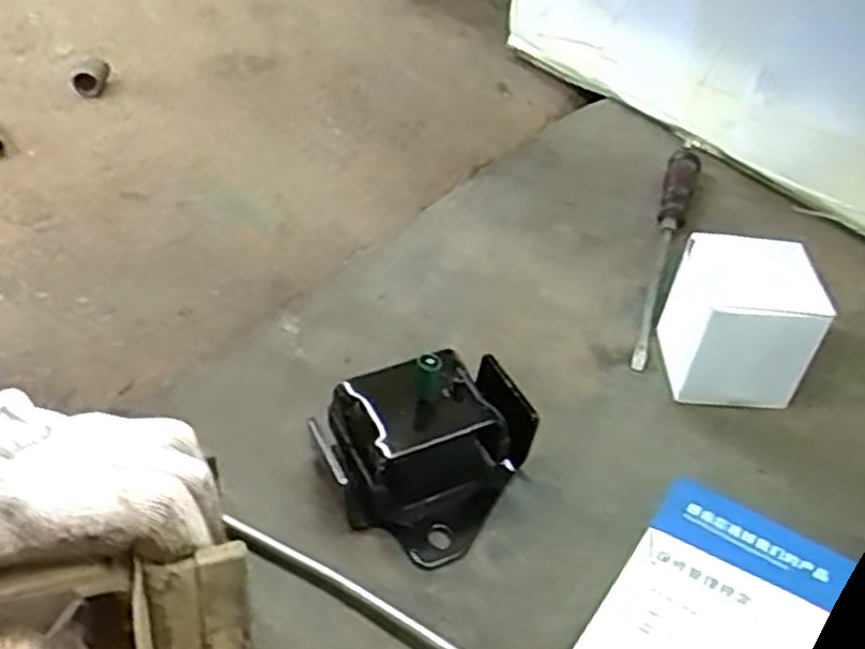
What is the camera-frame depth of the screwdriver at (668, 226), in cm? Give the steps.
Opposite edges: (688, 147), (633, 370)
Actual span across the view ≈ 16.6 cm
Span in the image = √((688 - 633)² + (370 - 147)²) = 230 px
Focal length ≈ 810 px
Depth = focal length × actual span / span in the image = 810 × 16.6 / 230 = 58.5 cm
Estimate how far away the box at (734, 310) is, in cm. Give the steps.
Opposite edges: (659, 316), (836, 315)
Actual span across the view ≈ 10.7 cm
Span in the image = √((836 - 659)² + (316 - 315)²) = 177 px
Depth = focal length × actual span / span in the image = 810 × 10.7 / 177 = 49.0 cm
